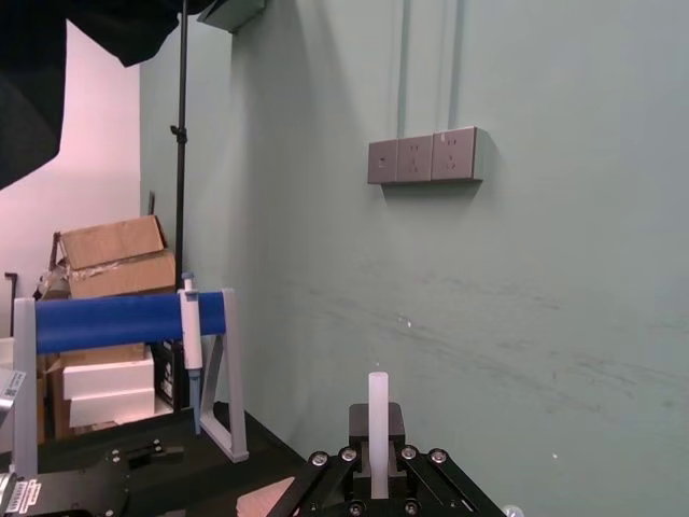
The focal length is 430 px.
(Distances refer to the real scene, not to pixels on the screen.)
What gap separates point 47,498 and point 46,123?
1.068m

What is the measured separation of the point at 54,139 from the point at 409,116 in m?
0.942

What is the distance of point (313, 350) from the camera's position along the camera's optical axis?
1.150 metres

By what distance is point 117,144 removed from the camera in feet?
7.725

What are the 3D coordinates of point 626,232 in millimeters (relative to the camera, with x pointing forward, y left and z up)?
(572, -377, 45)

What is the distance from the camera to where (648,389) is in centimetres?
55.7

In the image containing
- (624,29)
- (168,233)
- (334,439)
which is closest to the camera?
(624,29)

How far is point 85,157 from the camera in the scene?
7.473 ft

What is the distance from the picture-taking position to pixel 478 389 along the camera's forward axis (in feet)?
2.488

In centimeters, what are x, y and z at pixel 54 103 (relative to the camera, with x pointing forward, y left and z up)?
(112.8, 79.1, 43.4)

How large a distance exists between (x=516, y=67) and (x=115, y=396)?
5.535 feet

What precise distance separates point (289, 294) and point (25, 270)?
1.795m

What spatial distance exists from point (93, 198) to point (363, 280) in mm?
2011

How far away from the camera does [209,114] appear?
1634mm

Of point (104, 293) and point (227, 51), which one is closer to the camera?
point (227, 51)

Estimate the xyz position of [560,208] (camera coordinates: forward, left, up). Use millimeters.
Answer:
(637, -320, 86)

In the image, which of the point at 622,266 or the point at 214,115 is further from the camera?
the point at 214,115

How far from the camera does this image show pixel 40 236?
2.211 m

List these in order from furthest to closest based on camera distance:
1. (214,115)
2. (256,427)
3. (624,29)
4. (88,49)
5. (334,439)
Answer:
1. (88,49)
2. (214,115)
3. (334,439)
4. (256,427)
5. (624,29)

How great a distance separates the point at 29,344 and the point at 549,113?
788 millimetres

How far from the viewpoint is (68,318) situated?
22.05 inches

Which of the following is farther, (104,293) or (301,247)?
(104,293)

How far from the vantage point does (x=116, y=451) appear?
44.6 cm
